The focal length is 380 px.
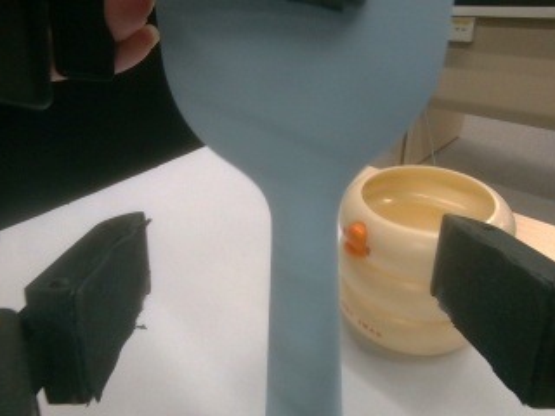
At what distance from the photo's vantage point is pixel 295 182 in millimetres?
93

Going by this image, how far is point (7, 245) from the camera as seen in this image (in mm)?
381

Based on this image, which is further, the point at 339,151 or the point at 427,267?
the point at 427,267

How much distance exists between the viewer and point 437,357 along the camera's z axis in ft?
0.835

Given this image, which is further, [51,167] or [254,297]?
[51,167]

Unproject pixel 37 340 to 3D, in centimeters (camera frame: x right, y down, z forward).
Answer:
(-5.0, 2.8, 7.5)

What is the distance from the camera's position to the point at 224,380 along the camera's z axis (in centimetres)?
24.6

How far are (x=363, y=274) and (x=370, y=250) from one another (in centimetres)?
2.4

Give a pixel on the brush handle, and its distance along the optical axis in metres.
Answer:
(304, 286), 0.099 metres

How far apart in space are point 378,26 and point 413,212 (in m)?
0.212

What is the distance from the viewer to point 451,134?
2.087 metres

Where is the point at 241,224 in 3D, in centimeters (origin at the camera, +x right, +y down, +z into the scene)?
(-3.8, 1.7, 39.6)

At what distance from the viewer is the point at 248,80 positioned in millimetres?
83

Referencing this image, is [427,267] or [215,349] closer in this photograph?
[427,267]

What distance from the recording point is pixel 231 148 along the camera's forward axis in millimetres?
90

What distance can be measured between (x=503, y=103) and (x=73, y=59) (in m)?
1.626

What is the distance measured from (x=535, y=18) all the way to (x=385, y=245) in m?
1.450

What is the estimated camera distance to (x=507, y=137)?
2092 mm

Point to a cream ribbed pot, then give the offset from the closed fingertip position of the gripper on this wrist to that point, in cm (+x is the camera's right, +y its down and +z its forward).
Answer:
[417, 260], offset (7.3, 2.0, 9.6)
